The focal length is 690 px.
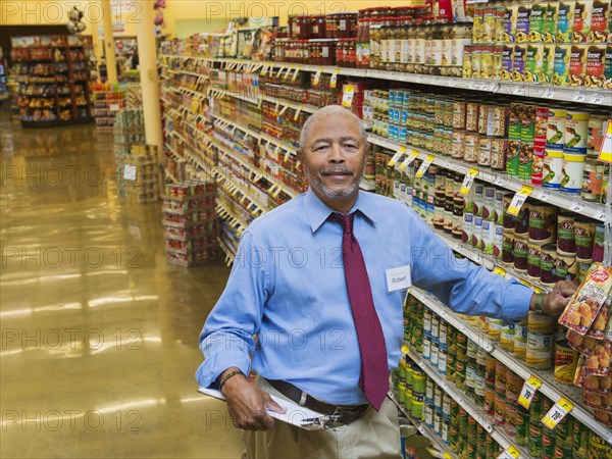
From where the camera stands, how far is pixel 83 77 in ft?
73.4

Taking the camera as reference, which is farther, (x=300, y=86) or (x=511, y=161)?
(x=300, y=86)

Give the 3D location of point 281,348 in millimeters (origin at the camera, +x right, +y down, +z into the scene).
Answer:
(-81, 384, 2234)

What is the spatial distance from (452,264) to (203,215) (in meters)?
5.72

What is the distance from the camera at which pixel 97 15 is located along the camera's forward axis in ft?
78.7

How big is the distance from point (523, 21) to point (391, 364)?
136 cm

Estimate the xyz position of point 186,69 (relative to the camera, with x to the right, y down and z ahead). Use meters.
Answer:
(-1.92, -2.56, 11.09)

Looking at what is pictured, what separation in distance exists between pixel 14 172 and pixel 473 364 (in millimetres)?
12695

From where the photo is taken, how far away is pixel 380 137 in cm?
401

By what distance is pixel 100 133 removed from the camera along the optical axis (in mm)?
19672

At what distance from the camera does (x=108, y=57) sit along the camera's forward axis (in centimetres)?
1944

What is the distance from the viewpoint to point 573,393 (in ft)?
8.06

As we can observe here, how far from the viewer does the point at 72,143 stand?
17984 mm

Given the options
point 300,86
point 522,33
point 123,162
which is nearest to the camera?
point 522,33

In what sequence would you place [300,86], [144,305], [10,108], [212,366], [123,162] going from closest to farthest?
[212,366] → [300,86] → [144,305] → [123,162] → [10,108]

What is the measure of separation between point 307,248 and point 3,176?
1270 cm

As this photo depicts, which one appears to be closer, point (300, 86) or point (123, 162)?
point (300, 86)

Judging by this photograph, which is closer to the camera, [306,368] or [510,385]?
[306,368]

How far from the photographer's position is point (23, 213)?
10.4 m

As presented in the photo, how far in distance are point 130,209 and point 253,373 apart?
22.4 ft

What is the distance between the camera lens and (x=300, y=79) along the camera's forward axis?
5.46 meters

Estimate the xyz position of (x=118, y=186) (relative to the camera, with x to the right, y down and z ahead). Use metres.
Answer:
(-3.08, -0.71, 11.39)

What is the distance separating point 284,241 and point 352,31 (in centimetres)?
295
